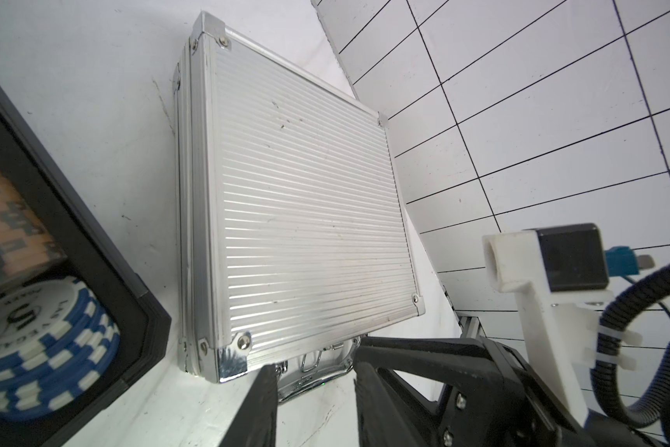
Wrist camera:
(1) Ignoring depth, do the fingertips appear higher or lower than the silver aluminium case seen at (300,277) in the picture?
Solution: lower
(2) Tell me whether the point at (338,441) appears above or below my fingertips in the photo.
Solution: below
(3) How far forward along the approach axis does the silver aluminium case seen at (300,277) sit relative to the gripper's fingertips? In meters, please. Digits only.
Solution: 0.073
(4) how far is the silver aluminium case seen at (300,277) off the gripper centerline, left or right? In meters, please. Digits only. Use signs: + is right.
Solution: -0.006
